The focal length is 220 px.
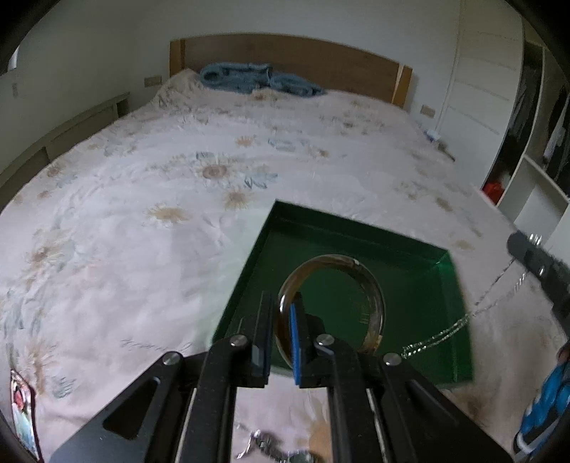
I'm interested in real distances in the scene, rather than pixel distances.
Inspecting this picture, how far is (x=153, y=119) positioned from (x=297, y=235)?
36.35 inches

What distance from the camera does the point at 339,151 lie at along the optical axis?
0.59 metres

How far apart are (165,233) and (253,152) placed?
31.6cm

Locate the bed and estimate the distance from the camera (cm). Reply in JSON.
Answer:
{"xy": [178, 171], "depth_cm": 41.2}

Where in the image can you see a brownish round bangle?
(371, 281)

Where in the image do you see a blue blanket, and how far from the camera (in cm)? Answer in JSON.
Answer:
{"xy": [249, 78], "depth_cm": 100.5}

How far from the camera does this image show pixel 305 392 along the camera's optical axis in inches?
6.70

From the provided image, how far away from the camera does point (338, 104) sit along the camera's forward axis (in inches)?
41.33

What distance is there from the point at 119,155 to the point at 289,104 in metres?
0.87

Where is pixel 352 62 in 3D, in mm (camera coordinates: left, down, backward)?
(-511, -1292, -1144)

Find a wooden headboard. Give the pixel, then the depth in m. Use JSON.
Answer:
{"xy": [303, 53], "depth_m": 1.121}

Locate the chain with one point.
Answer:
(460,324)

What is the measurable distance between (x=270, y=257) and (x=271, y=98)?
1122mm

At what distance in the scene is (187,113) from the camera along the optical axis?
0.82m

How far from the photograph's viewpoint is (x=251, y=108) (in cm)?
91.1

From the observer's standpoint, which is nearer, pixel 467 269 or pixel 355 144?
pixel 467 269

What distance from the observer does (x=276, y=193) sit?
15.16 inches

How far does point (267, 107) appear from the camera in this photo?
0.94m

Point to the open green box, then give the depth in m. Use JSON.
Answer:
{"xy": [410, 246], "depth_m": 0.305}

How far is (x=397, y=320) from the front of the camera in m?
0.23

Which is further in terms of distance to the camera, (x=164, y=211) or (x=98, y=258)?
(x=164, y=211)

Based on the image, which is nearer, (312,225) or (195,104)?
(312,225)

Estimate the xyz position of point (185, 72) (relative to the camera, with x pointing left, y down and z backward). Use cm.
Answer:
(64.1, -110.8, -102.3)
